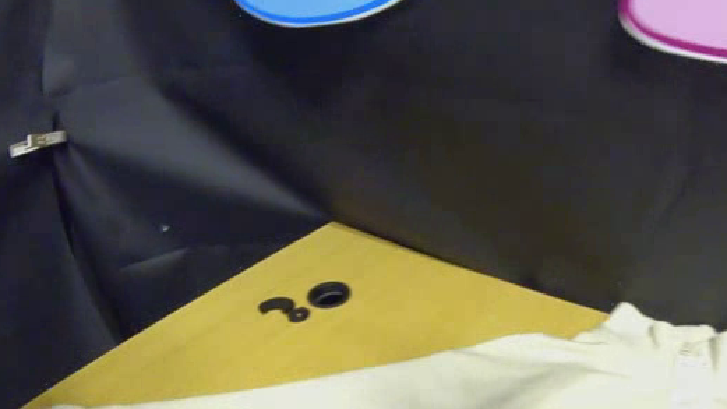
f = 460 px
Q: Estimate the distance from the camera to the spot at (130, 349). I need it in mm. Leave out the unit.
A: 475
Q: Please report the distance between the lens and the spot at (173, 215). I need it in mm. Leave out the unit.
A: 758
Q: Seen from the camera, which is farther off, the spot at (154, 97) or the spot at (228, 74)?
A: spot at (154, 97)
Q: As seen in the photo, which lies farther from the camera: the spot at (119, 73) or the spot at (719, 342)?
A: spot at (119, 73)
